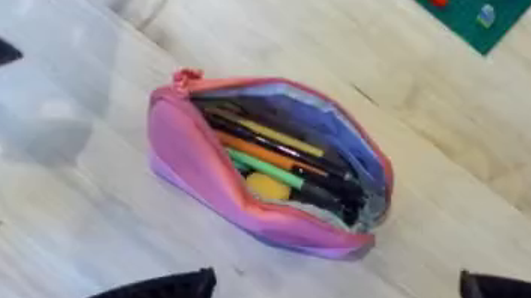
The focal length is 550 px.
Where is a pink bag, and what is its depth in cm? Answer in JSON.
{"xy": [292, 225], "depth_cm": 42.9}
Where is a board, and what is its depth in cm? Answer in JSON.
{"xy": [461, 12], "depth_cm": 56.7}
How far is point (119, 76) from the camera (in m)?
0.526
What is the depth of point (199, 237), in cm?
49.9
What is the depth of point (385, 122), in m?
0.537
